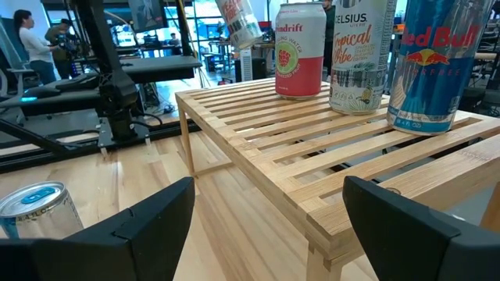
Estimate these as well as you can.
- My fingers vs the pale can @ (301, 19): how far apart, left to right? [centimeters]
- For the pale can @ (301, 19): 5.4cm to the right.
- How much does the wrist need to advance for the fingertips to be even with the pale can @ (301, 19)? [centimeters]
- Estimated 24.4cm.
